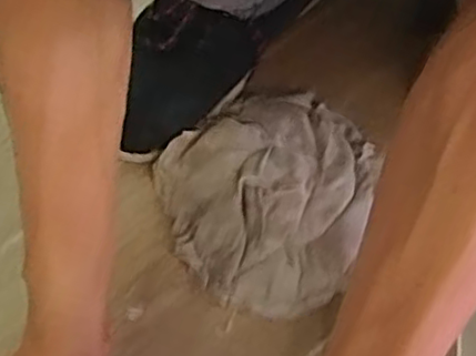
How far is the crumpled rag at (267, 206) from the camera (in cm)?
51.9
